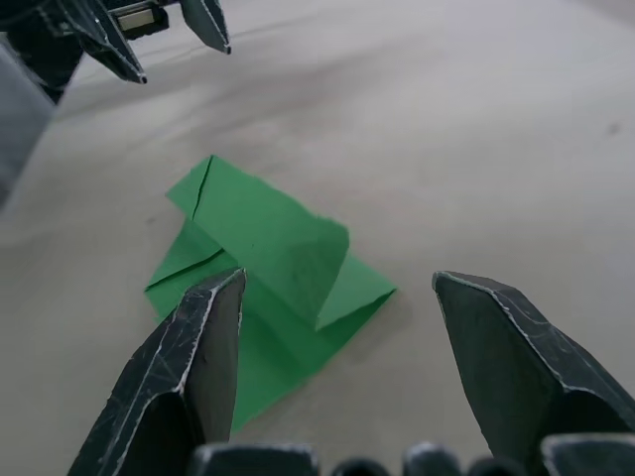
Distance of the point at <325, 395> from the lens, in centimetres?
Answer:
Its depth is about 12.5 cm.
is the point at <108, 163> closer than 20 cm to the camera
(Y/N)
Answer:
N
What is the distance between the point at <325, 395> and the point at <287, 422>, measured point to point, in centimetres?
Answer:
Best guess: 1.5 cm.
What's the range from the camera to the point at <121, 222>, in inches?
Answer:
8.1 in from the camera.
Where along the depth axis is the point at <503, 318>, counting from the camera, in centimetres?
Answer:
7.2 cm from the camera.
